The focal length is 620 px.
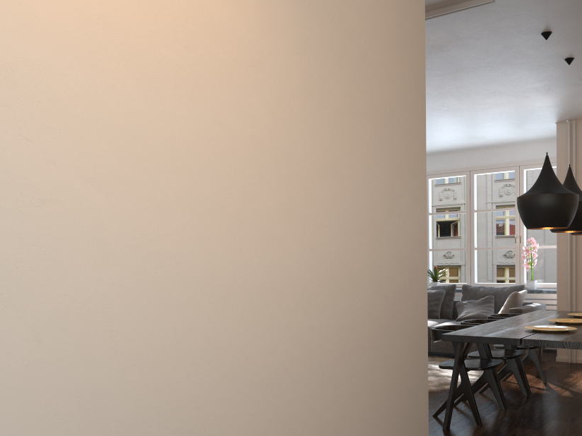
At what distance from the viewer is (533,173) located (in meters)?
60.5

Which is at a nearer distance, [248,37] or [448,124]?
[248,37]

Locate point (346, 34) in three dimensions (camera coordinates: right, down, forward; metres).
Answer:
(0.20, -0.64, 2.28)

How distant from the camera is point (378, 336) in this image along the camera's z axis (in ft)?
7.77

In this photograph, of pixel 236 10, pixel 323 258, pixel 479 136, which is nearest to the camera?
pixel 236 10

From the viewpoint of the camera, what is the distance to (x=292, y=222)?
196cm

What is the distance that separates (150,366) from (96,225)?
0.36 metres

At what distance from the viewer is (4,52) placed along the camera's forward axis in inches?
48.9

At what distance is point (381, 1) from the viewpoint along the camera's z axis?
2.51m

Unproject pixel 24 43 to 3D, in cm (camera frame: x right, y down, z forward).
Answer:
(-52, -34, 128)

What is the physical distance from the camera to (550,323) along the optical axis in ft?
16.1

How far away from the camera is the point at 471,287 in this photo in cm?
817

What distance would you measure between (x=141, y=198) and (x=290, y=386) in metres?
0.78

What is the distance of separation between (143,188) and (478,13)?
3.35 metres

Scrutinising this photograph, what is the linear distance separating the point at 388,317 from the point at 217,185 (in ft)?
3.47

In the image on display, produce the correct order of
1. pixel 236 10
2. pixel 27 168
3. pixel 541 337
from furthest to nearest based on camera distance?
pixel 541 337, pixel 236 10, pixel 27 168

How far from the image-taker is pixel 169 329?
152cm

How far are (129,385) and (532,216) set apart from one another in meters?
3.59

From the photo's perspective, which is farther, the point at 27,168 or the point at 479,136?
the point at 479,136

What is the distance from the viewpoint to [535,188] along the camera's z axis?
14.4 feet

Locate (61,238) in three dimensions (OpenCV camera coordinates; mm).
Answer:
(-474, 43, 1304)

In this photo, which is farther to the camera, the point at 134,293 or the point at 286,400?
the point at 286,400

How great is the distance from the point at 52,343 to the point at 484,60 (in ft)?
15.1
